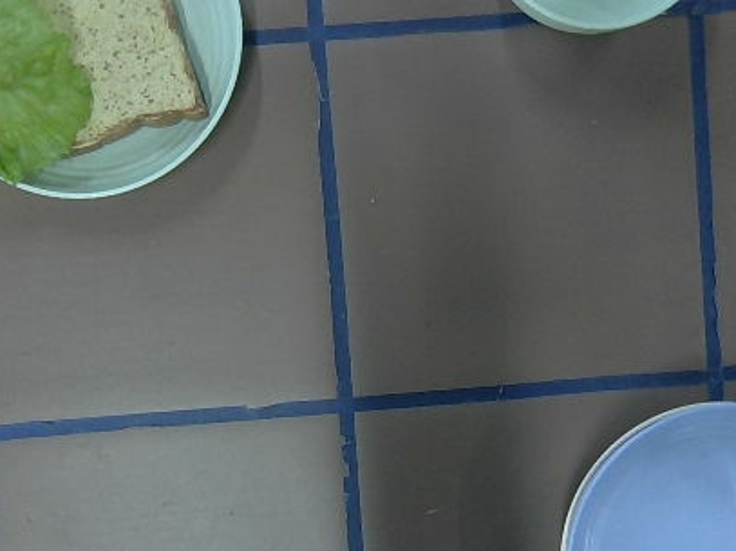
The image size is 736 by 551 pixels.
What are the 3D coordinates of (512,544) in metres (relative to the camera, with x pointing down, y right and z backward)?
(0.177, 0.095, -0.546)

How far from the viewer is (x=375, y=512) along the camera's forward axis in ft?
1.776

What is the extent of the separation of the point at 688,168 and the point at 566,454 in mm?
202

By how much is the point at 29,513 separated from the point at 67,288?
149mm

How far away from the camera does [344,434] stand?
0.542 meters

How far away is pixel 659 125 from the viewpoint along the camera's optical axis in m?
0.562

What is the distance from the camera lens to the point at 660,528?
1.793ft

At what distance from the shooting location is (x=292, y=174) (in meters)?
0.546

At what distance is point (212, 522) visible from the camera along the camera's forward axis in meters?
0.533

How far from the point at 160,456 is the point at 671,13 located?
1.437 ft

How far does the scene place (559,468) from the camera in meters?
0.550

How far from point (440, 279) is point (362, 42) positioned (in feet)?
0.526

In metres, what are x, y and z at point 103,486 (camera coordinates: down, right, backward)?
(0.137, -0.171, -0.528)

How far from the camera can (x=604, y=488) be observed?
53.4 cm

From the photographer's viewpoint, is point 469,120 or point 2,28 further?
point 469,120

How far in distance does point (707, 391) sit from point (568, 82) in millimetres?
222

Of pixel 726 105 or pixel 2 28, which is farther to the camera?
pixel 726 105

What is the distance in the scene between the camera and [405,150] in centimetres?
55.1

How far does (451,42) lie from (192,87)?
6.63 inches

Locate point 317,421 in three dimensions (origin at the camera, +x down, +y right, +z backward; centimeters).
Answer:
(9.6, -3.3, -54.1)
